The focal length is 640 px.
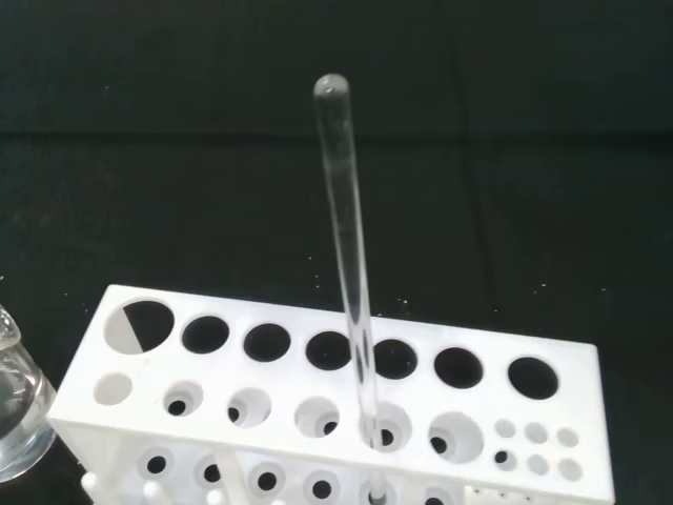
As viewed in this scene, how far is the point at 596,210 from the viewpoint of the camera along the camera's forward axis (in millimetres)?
459

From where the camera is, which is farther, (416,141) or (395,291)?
(416,141)

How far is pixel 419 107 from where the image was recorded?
535mm

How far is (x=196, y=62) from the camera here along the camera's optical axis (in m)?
0.576

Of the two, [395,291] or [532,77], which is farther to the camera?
[532,77]

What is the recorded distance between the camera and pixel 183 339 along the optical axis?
0.954ft

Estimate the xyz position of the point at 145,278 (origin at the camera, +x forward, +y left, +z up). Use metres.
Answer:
(0.421, 0.127, -0.016)

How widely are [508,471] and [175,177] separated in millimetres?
331

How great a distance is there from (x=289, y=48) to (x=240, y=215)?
20.9 centimetres

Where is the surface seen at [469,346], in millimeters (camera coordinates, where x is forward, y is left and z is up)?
(285, -57, -41)

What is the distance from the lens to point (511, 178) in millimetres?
480

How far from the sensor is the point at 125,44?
59.4 cm

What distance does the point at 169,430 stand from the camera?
0.258 metres

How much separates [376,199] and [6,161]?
28.3 centimetres

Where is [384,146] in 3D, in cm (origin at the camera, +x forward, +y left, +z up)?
(50.4, -3.5, 8.4)

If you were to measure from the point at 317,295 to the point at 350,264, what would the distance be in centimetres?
22.7

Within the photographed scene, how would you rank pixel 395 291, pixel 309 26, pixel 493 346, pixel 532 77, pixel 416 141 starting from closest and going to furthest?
1. pixel 493 346
2. pixel 395 291
3. pixel 416 141
4. pixel 532 77
5. pixel 309 26

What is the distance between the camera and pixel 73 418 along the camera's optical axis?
263 mm

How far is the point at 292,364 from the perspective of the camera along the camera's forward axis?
0.915 feet

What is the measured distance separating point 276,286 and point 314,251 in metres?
0.038

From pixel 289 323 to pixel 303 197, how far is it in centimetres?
19.0

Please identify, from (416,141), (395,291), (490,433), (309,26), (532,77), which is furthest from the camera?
(309,26)

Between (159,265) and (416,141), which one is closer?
(159,265)
